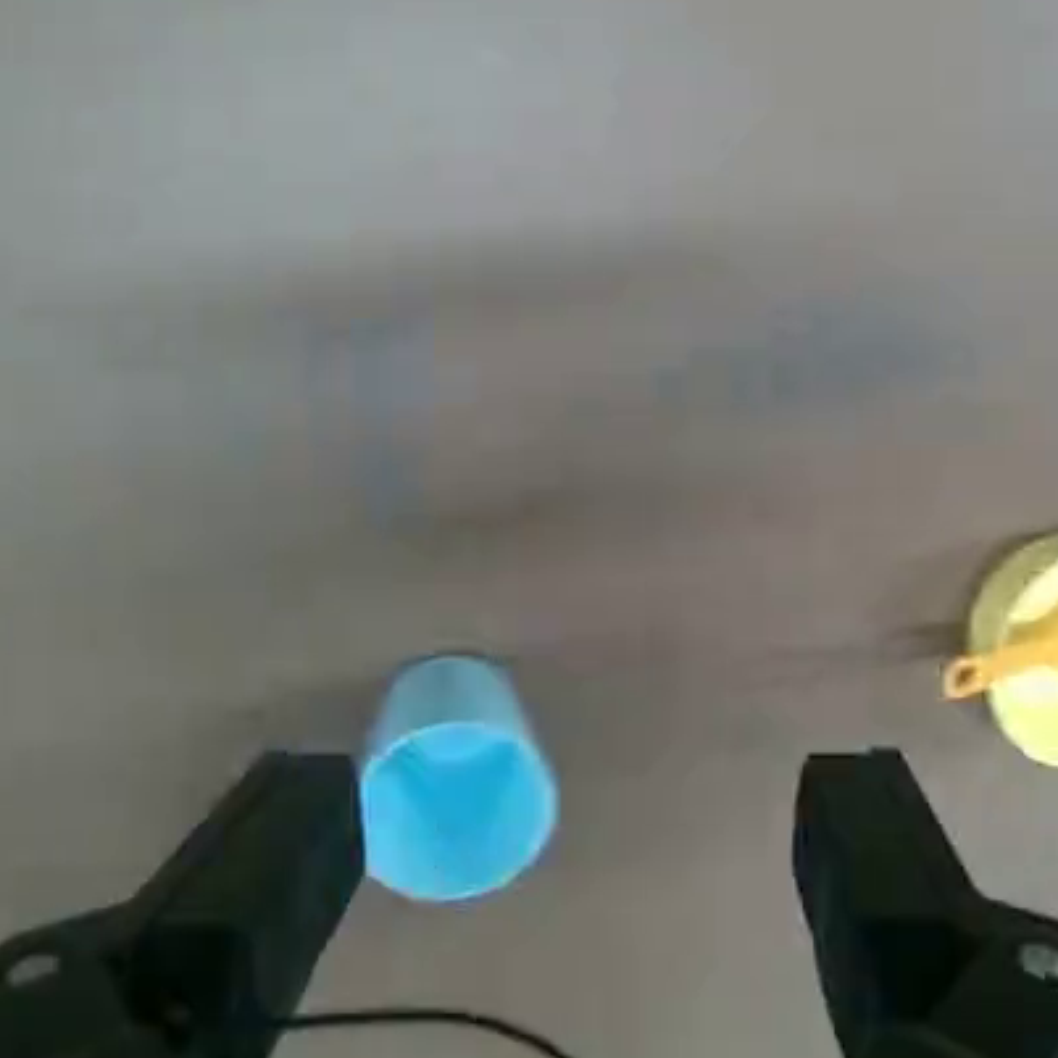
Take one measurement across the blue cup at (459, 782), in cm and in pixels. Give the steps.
Real span ≈ 9.8 cm
Edges: (459, 656), (459, 898)
Span in the image = 898 − 656 = 242 px
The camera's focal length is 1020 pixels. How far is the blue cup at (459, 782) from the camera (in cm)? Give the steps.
Distance from the camera = focal length × real span / span in the image = 1020 × 9.8 / 242 = 41.3 cm
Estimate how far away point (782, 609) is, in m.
0.487
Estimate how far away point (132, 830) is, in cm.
44.5
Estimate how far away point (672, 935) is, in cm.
51.9
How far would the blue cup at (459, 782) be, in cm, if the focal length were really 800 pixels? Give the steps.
Distance from the camera = focal length × real span / span in the image = 800 × 9.8 / 242 = 32.4 cm
